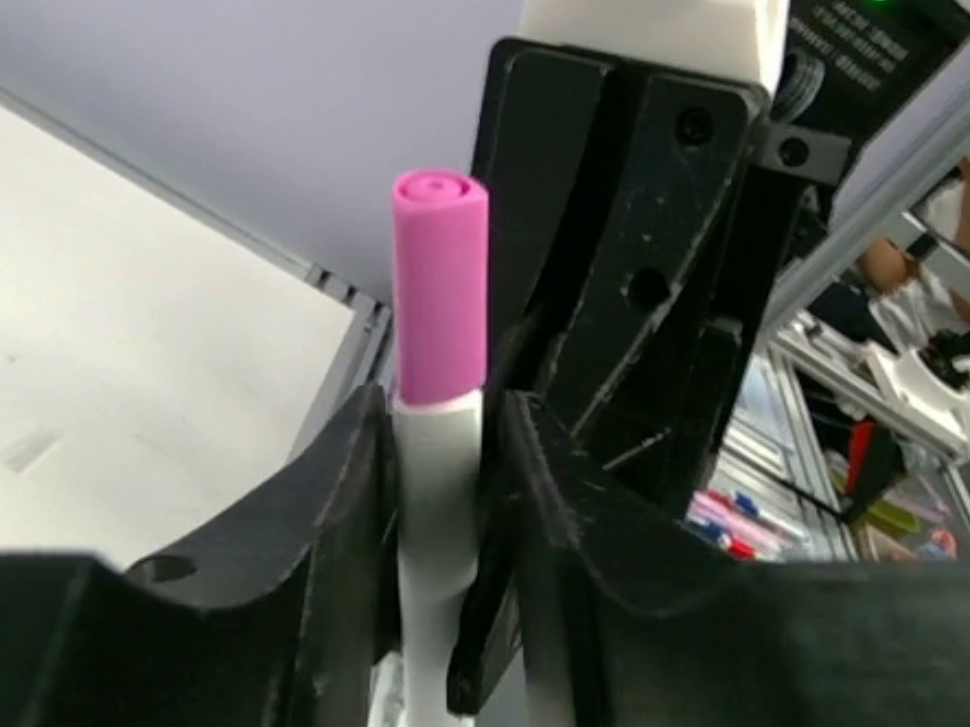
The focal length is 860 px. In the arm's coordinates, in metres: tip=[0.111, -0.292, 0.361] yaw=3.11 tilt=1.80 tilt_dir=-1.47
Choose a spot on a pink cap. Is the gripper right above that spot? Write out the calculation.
Pink cap: at (441, 209)
Spot straight below the gripper: below the image
Offset right in the image ≈ -0.027 m
Offset up in the image ≈ -0.021 m (measured in the arm's xy plane; from this camera angle, the point appears above the landing spot)
Image right, in the arm's axes = (cos(yaw), sin(yaw)) = (cos(3.11), sin(3.11)) = (-1.000, 0.032)
Image up, in the arm's axes = (-sin(yaw), cos(yaw)) = (-0.032, -1.000)
Move = offset right × image right + offset up × image up = -0.027 × (-1.000, 0.032) + (-0.021) × (-0.032, -1.000) = (0.028, 0.020) m
New position = tip + move = (0.111, -0.292) + (0.028, 0.020) = (0.139, -0.272) m
Distance to move = √(0.028² + 0.020²) = 0.034 m
Lined up (within 0.02 m)? 0.034 ≥ 0.02, so no
